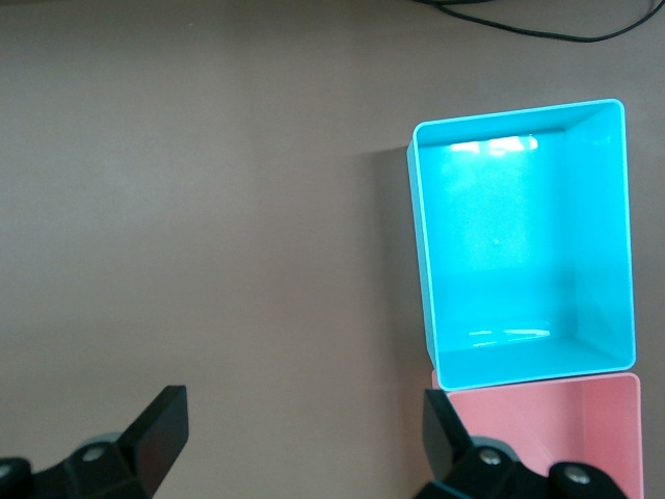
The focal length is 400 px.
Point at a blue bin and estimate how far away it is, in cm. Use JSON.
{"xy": [521, 191], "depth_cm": 56.3}
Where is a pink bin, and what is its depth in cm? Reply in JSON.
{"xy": [585, 420], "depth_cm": 59.0}
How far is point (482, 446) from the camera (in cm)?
11.0
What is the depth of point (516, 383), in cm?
48.4
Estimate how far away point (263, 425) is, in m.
0.591
